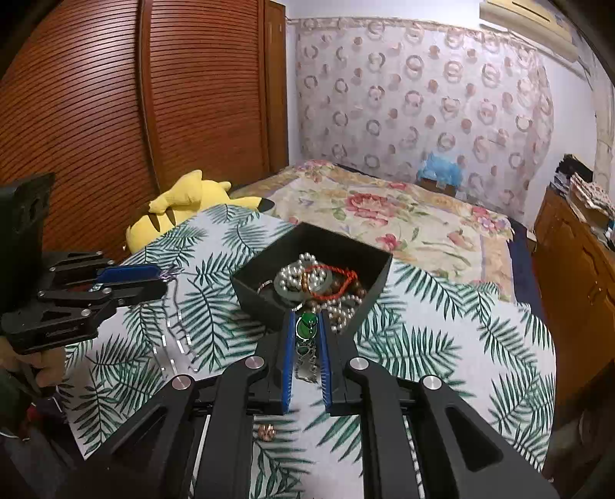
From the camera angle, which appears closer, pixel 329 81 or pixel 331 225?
pixel 331 225

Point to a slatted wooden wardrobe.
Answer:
(115, 115)

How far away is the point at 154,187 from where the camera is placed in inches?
33.28

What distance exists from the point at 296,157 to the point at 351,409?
2563mm

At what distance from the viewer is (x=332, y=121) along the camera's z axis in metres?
1.91

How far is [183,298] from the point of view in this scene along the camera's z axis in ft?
0.93

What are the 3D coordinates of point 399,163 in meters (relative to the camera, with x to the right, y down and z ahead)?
(0.805, -0.831, 1.824)

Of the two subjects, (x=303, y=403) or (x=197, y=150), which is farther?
(x=197, y=150)

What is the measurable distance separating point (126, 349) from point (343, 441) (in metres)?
0.27

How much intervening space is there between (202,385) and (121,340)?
26.3 cm

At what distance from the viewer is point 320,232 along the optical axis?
29.6cm

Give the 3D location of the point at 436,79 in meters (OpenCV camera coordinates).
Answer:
(1.007, -1.397, 1.231)

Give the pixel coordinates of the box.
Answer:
(261,295)

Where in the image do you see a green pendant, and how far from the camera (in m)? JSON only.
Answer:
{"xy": [306, 326], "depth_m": 0.121}

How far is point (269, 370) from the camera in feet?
0.26

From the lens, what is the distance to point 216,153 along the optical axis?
1034mm

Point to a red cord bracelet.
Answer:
(333, 283)

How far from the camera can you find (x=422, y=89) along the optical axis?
1346 millimetres

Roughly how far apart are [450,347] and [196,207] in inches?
29.97

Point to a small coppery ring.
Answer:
(265,431)

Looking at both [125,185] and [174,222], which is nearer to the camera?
[174,222]

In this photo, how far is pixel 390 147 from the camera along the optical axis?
1784mm
